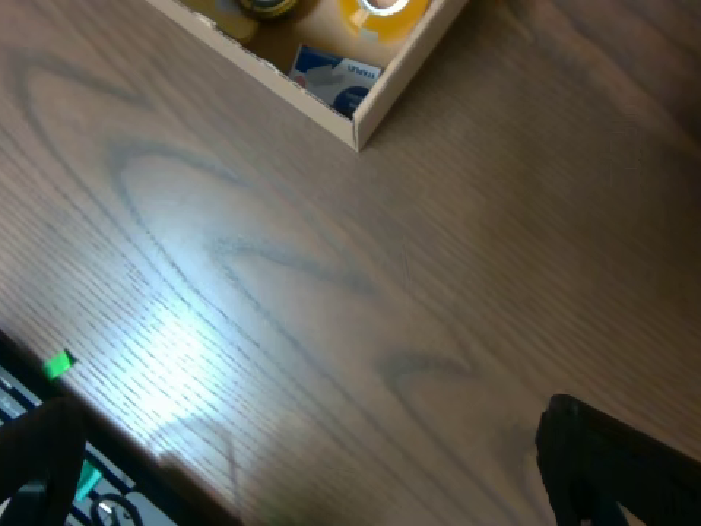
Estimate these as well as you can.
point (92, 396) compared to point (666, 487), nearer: point (666, 487)
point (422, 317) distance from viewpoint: 0.317 meters
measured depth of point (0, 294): 0.321 meters
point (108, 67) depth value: 0.303 meters
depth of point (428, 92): 0.302 meters
